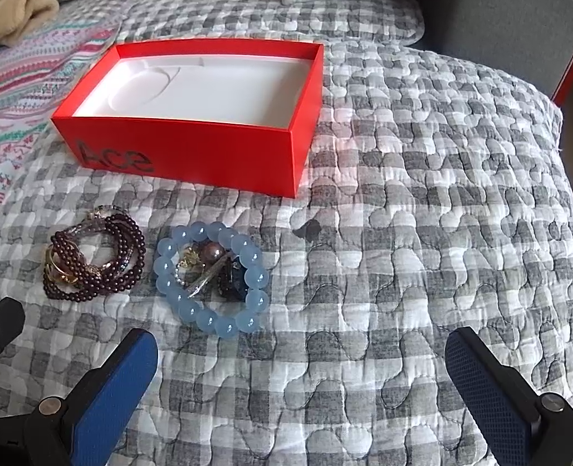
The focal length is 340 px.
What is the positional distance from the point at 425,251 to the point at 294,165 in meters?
0.091

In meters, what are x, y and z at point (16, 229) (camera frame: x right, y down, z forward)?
(-0.220, -0.003, 0.215)

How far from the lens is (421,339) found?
16.3 centimetres

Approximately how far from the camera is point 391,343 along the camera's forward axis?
0.164 meters

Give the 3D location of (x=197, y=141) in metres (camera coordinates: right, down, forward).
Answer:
(-0.051, -0.052, 0.186)

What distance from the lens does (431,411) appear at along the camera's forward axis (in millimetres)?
142

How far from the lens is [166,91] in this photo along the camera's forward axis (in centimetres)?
22.6

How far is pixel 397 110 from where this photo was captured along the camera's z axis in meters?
0.252

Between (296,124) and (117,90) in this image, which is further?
(117,90)

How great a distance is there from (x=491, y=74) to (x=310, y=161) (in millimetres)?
236

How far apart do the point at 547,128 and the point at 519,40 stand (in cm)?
12.5

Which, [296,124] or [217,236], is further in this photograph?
[217,236]

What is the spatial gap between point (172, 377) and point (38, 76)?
57.4 centimetres

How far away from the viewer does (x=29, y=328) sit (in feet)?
0.561

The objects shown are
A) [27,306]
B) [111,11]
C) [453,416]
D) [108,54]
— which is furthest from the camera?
[111,11]

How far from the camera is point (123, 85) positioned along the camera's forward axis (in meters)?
0.236

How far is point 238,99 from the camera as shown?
0.212m

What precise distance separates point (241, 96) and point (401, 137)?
120 millimetres

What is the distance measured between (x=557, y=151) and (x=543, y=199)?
82 mm

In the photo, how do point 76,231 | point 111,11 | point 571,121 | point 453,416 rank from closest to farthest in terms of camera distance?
point 453,416, point 76,231, point 111,11, point 571,121

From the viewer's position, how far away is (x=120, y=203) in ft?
0.727

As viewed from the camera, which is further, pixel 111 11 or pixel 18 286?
pixel 111 11

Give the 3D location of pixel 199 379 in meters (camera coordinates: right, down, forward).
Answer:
(-0.045, 0.075, 0.160)
